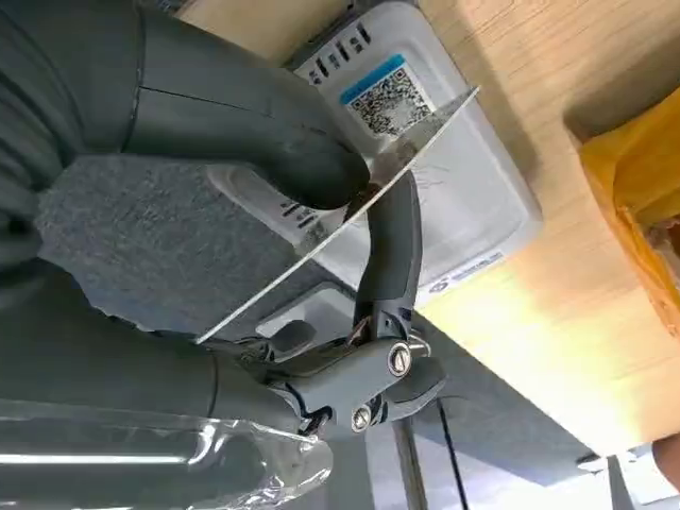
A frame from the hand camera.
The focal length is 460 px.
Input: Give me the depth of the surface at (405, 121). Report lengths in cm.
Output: 16.4 cm
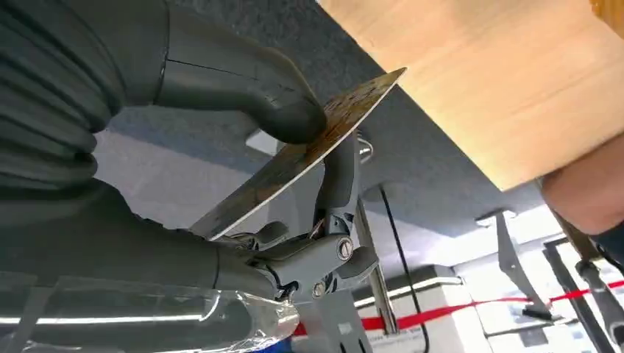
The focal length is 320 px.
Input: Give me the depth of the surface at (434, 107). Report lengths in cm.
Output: 27.8 cm
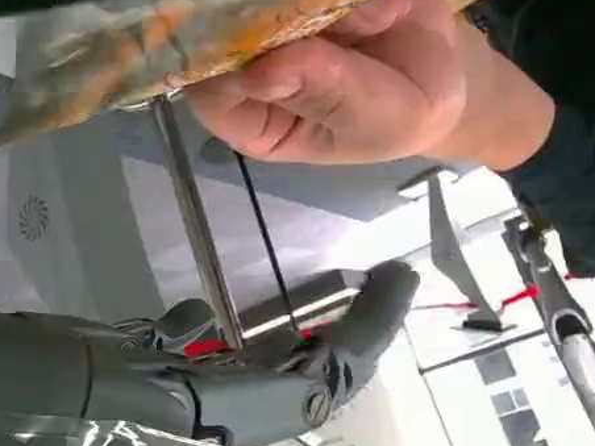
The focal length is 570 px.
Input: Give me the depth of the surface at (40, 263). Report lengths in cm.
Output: 109.4 cm
